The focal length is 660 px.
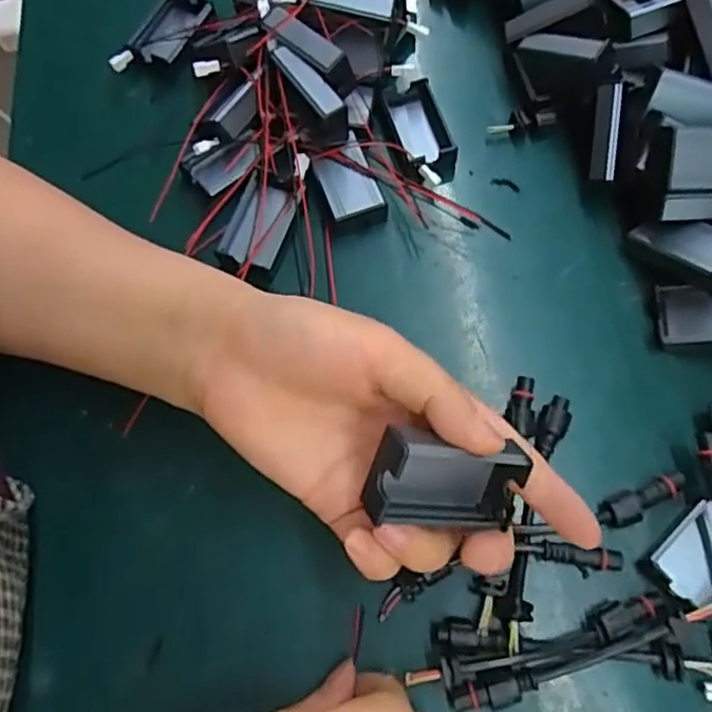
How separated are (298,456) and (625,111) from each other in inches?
9.36

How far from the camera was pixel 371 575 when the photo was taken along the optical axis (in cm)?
23.9

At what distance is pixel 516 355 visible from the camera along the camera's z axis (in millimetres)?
326

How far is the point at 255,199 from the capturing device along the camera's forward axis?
346mm

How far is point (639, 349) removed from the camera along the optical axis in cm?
32.3

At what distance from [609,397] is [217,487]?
0.187 metres

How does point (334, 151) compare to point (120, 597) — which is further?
point (334, 151)

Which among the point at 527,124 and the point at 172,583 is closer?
the point at 172,583

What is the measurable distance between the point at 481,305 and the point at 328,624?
0.160 m

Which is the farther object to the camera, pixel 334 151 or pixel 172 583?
pixel 334 151

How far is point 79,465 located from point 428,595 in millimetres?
164

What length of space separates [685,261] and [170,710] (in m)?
0.290

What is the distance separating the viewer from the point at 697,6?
0.307m

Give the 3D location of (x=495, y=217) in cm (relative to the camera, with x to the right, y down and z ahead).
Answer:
(7.6, -7.6, 34.8)

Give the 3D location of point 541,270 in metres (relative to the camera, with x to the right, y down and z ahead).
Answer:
(0.096, -0.045, 0.336)

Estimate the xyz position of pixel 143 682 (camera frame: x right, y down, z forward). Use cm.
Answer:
(-8.3, 12.7, 28.7)

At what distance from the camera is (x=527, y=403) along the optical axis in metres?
0.304

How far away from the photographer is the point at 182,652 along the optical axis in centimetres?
29.1

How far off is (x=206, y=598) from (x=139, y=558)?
3.4 cm

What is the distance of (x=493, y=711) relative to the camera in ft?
0.904

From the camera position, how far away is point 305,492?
256mm
